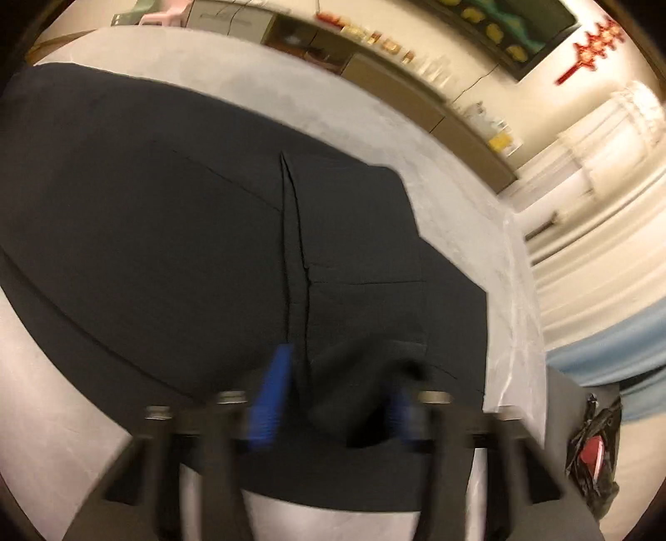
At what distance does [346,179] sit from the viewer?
8.34 inches

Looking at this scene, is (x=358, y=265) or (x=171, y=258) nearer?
(x=171, y=258)

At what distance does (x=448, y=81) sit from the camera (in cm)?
127.3

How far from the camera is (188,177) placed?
0.479ft

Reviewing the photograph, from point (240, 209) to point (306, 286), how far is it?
6.7 centimetres

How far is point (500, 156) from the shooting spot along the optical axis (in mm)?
1323

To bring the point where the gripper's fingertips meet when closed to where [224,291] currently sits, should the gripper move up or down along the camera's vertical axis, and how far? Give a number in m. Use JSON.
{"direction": "up", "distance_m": 0.030}

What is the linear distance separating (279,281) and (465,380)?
17.5cm

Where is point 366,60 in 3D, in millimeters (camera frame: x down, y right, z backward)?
(-1243, 196, -1048)

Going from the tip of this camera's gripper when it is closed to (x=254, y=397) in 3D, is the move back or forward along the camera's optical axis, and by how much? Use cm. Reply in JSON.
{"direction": "back", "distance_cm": 5.1}

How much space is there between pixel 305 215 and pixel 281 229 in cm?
2.1

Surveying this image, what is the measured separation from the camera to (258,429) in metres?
0.067

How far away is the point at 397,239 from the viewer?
0.208m

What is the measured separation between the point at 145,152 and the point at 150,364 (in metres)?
0.149

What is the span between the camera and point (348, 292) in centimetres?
16.3

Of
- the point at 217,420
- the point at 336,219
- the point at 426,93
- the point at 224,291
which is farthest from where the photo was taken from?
the point at 426,93

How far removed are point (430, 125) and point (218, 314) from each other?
5.552ft

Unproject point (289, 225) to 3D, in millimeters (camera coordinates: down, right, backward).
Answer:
(-36, -28, -166)

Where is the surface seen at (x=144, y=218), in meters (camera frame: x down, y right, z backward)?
(-0.037, -0.112, -0.121)

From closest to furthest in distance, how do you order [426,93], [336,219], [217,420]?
[217,420]
[336,219]
[426,93]

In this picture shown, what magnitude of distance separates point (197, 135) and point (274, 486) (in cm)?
24.5

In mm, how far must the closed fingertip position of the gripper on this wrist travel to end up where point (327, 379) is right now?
17

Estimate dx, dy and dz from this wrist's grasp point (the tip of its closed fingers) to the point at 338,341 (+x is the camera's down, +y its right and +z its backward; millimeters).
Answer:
(-2, 3, -16)

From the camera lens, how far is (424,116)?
1277mm

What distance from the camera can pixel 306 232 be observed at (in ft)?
0.553

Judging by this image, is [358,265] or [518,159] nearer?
[358,265]

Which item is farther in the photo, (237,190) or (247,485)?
(237,190)
